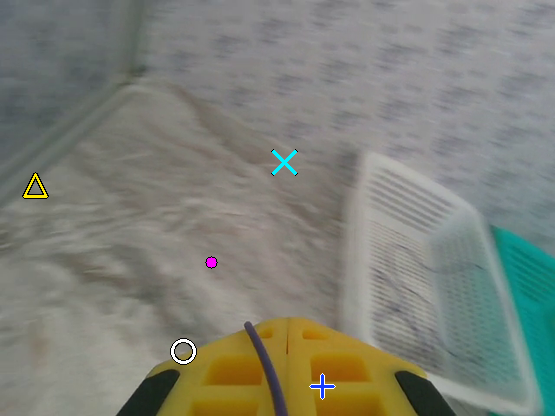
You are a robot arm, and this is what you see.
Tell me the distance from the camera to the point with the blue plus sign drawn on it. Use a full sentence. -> The estimated depth of the point with the blue plus sign drawn on it from the camera is 0.059 m.
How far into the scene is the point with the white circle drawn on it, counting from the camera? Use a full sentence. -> The distance from the camera to the point with the white circle drawn on it is 0.364 m.
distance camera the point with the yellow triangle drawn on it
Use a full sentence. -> The point with the yellow triangle drawn on it has a depth from the camera of 0.392 m.
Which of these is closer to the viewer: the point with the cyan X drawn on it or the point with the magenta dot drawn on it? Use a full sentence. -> Comparing how far the point with the cyan X drawn on it and the point with the magenta dot drawn on it are from the camera, the nearer is the point with the magenta dot drawn on it.
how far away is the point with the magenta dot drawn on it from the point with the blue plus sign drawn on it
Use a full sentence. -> Measured point to point, the point with the blue plus sign drawn on it and the point with the magenta dot drawn on it are 0.394 m apart.
